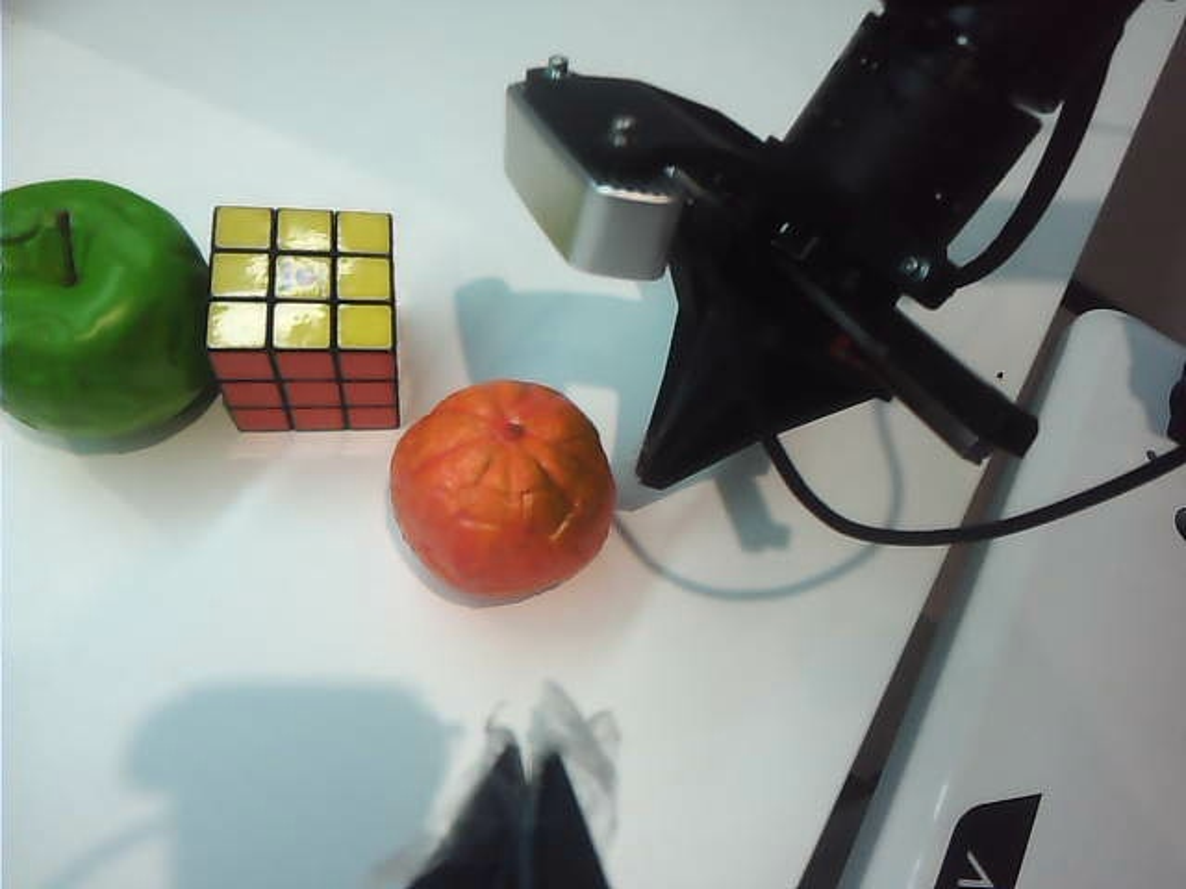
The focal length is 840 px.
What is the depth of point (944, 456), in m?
0.371
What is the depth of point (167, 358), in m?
0.264
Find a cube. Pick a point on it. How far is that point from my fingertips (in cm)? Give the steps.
Where the fingertips would meet: pixel (526, 783), depth ≈ 9.5 cm
Cube: pixel (302, 278), depth ≈ 27.5 cm
Forward = object depth − fingertip depth = 27.5 − 9.5 = 18.0 cm
Right of the fingertips ≈ -9.0 cm
Down from the fingertips ≈ -9.3 cm
Distance = √(forward² + right² + down²) = √(18.0² + (-9.0)² + (-9.3)²) = 22.2 cm
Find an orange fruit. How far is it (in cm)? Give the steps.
Position in the image: (504, 491)
Edges: (463, 391), (542, 589)
Size in pixels = √((542 − 463)² + (589 − 391)²) = 213 px
Actual size ≈ 6.8 cm
Distance = focal length × actual size ÷ size in pixels = 840 × 6.8 ÷ 213 = 26.8 cm
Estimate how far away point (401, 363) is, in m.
0.335
